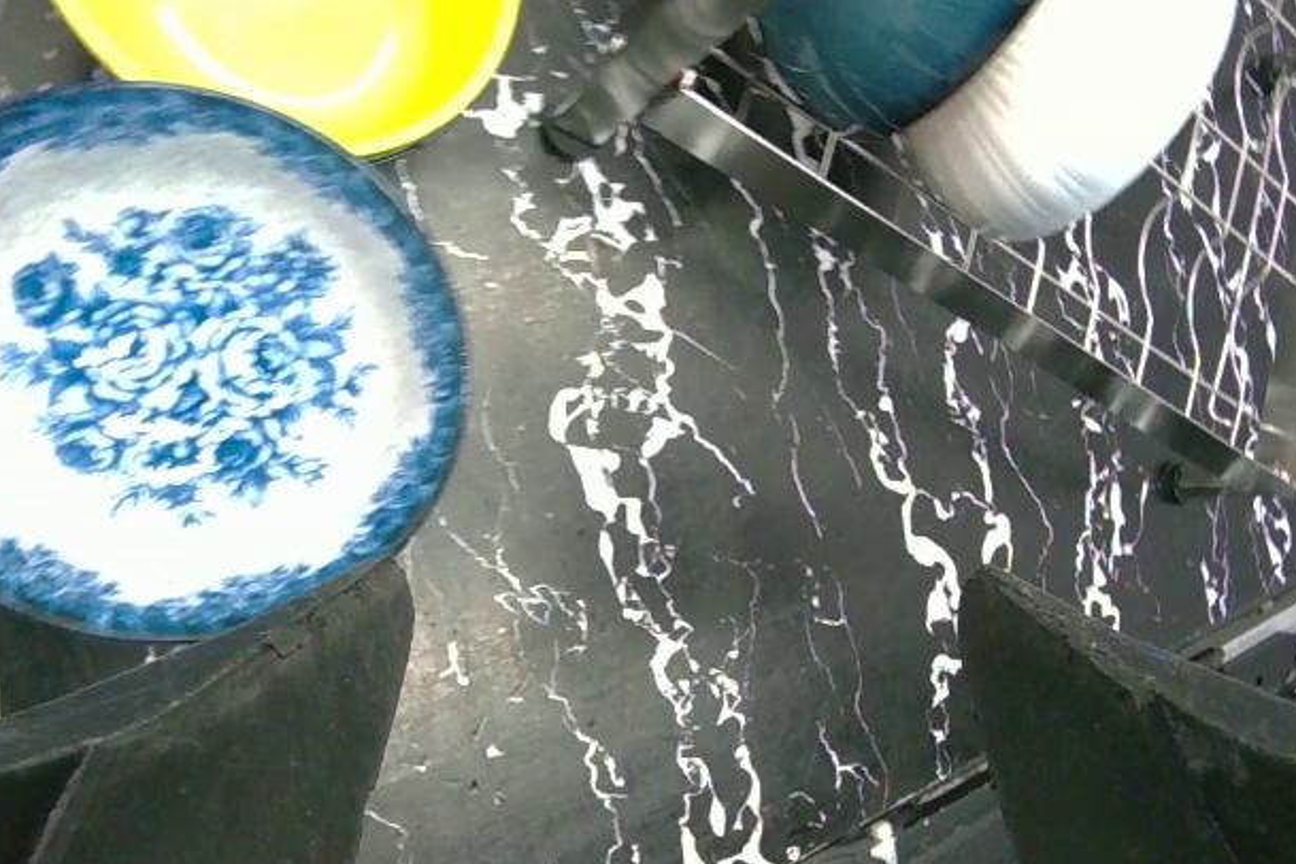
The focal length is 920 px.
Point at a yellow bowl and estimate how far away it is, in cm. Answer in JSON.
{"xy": [352, 35], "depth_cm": 27.3}
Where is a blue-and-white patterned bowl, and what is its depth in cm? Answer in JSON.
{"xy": [145, 322], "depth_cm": 22.6}
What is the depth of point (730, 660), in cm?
37.2
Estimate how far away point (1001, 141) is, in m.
0.303
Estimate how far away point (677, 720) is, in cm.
36.1
